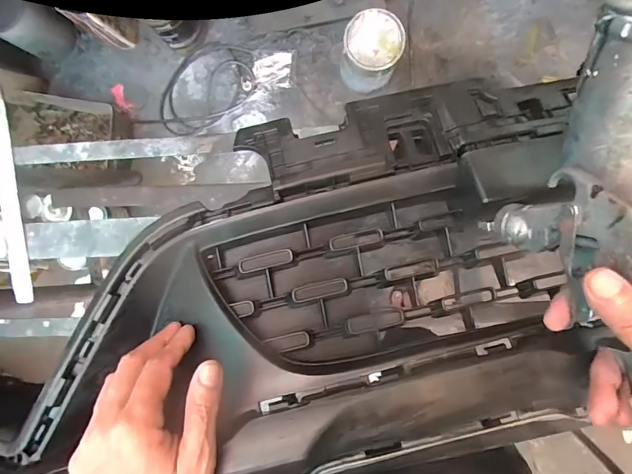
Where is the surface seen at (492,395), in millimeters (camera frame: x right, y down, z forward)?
(124, 111, 280)

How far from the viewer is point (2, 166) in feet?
1.744

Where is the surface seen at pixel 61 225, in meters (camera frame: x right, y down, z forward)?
(-0.349, -0.016, 0.545)

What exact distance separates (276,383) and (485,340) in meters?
0.169

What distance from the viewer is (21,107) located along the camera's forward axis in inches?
49.65

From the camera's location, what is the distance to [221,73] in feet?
4.135

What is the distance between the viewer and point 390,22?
40.81 inches

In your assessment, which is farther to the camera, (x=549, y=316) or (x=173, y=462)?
(x=549, y=316)

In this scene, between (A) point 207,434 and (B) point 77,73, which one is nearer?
(A) point 207,434

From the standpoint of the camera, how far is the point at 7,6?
1.099m

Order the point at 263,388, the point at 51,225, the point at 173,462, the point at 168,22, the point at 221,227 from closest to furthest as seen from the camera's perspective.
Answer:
the point at 173,462 → the point at 263,388 → the point at 221,227 → the point at 51,225 → the point at 168,22

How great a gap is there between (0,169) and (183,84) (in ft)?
2.783

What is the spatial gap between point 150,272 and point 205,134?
1.023m

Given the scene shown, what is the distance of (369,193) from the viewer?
355 millimetres

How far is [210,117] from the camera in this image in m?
1.247

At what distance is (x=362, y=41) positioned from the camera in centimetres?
103.9

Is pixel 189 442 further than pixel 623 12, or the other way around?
pixel 189 442

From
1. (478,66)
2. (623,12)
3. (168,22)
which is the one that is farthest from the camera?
(478,66)

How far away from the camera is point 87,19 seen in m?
1.087

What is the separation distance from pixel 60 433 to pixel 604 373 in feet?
1.319

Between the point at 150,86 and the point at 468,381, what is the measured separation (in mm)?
1324

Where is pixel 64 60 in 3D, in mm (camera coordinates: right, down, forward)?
(-783, -548, 1237)

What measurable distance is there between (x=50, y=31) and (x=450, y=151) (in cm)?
135.4
